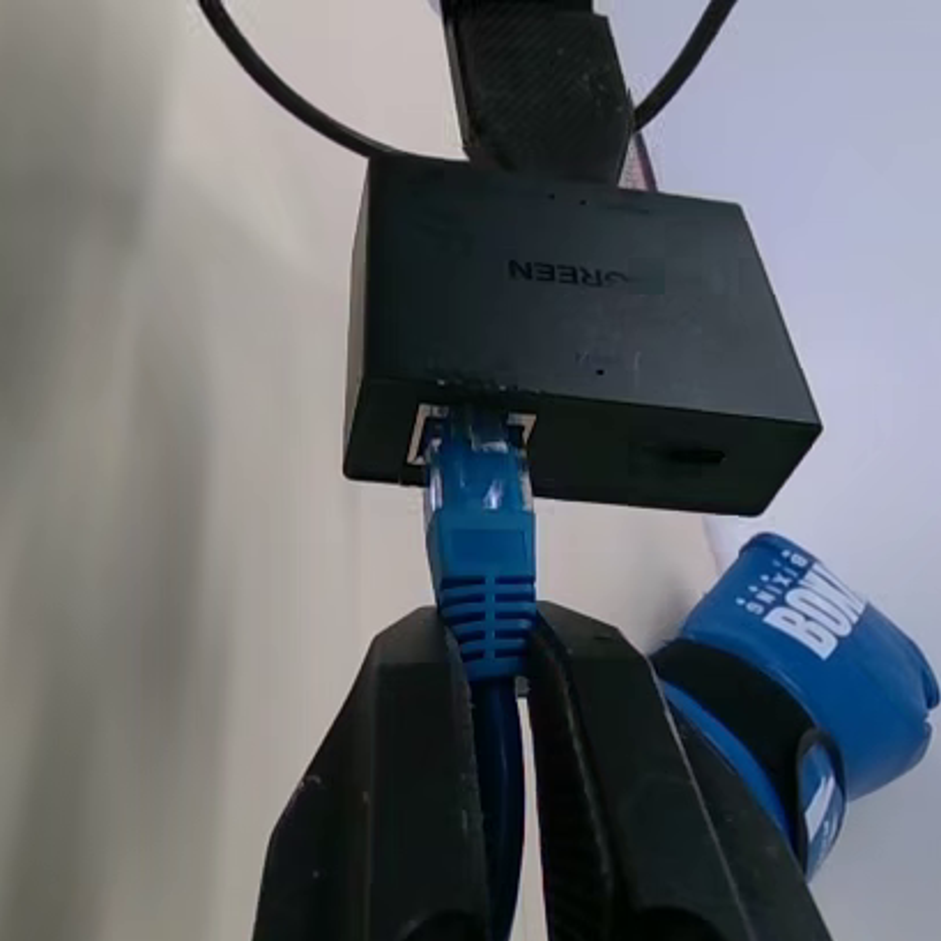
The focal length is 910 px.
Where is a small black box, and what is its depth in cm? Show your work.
Location: (599, 311)
Edge pixels: (352, 315), (794, 358)
Size in the image = sqrt((794 - 352)^2 + (358 - 315)^2) = 444 px
True size ≈ 5.5 cm
Depth = focal length * true size / size in the image = 910 * 5.5 / 444 = 11.3 cm
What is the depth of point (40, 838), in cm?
16.3
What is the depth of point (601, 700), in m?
0.074
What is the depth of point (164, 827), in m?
0.188
